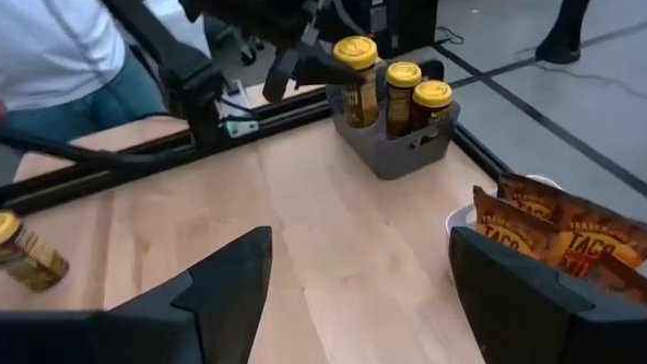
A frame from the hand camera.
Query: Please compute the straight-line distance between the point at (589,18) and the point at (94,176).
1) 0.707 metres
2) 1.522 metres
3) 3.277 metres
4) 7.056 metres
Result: 3
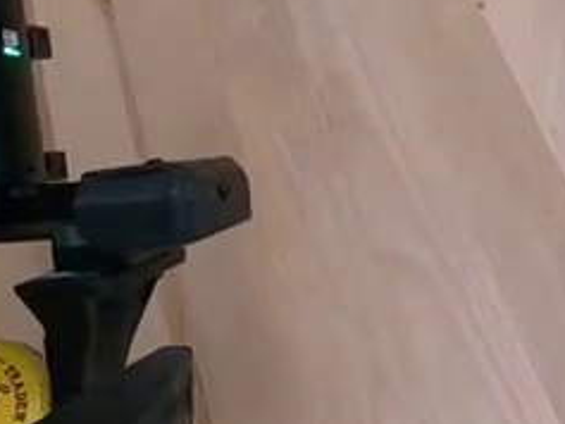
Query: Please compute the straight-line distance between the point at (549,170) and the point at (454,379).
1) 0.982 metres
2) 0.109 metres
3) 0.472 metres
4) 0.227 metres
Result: 2
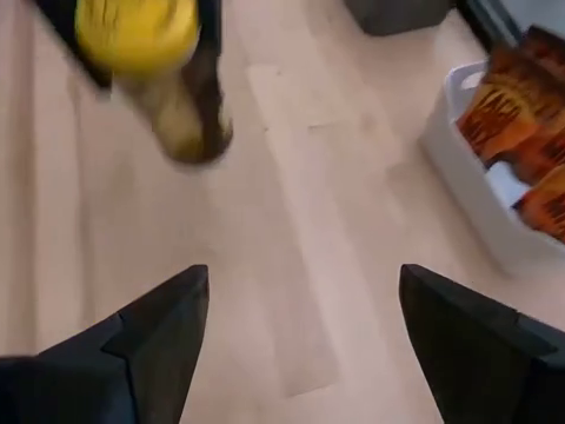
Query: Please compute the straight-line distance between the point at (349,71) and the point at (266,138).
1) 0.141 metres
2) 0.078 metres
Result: 1
